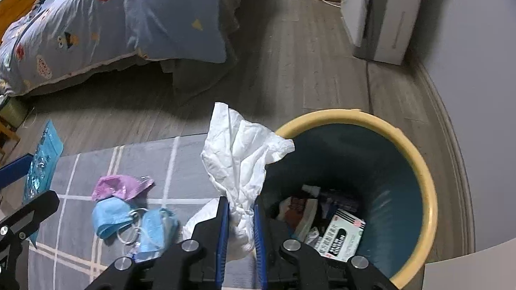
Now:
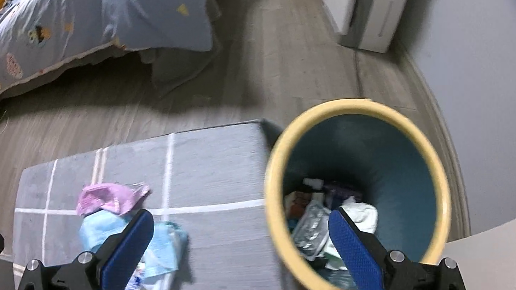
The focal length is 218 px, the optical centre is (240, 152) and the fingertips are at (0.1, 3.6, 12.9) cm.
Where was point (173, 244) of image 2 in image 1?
[163, 227]
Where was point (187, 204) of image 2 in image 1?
[184, 196]
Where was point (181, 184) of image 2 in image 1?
[181, 179]
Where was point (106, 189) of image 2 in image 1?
[117, 179]
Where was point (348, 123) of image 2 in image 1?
[340, 132]
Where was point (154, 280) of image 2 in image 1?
[145, 256]
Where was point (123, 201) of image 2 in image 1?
[129, 189]
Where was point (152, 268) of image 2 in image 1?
[145, 246]
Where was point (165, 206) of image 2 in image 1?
[164, 197]
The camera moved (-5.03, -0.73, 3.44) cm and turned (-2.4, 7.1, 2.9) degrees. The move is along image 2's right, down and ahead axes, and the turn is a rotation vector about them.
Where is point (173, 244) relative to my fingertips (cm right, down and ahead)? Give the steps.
Match in image 1: (163, 227)
Lens distortion: significant, but it mostly cancels in the depth
With the camera's turn undone = (163, 227) rotated by (2.4, -7.1, -2.9) degrees = (136, 225)
Shift in x = 136 - 173 = -37 px
Pixels from centre = 136 - 240 = -104 px
Depth = (focal length * move right - pixels from centre * move ahead) / shift = (218 * (-5.03) - (-104) * 3.44) / (-37) = (-1096.54 - (-357.76)) / (-37) = -738.78 / (-37) = 20.0 cm
Right of the camera ≈ -6.9 cm
Down from the camera ≈ 9.4 cm
From the fingertips = (right, down, depth) - fingertips = (-6.9, 9.4, 20.0) - (0.1, 3.6, 12.9) = (-7.0, 5.8, 7.1) cm
Would the fingertips close on that exact spot? no
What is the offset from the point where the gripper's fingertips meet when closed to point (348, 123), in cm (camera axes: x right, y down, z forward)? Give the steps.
Match in image 1: (340, 132)
Lens distortion: too large to triangulate
Estimated depth ≈ 28.4 cm
Right of the camera ≈ 15.5 cm
Down from the camera ≈ -4.1 cm
From the fingertips = (right, down, depth) - fingertips = (15.5, -4.1, 28.4) - (0.1, 3.6, 12.9) = (15.4, -7.7, 15.5) cm
Would the fingertips close on that exact spot? no
